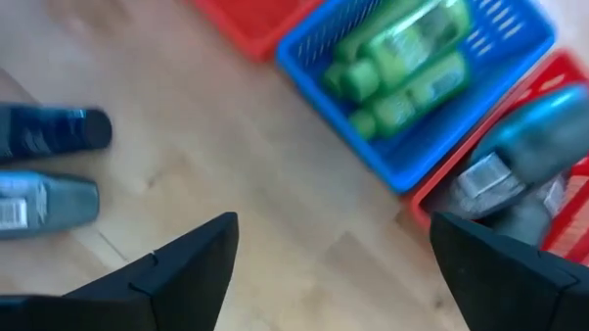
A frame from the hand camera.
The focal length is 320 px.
1. Suppose the blue basket at x=489, y=88 gets nudged to the right in the picture; would it end up more centred?
A) yes
B) no
B
2. Were the photo reflected across its horizontal midline, where would the red basket at x=587, y=215 end up, right or left?
A) left
B) right
B
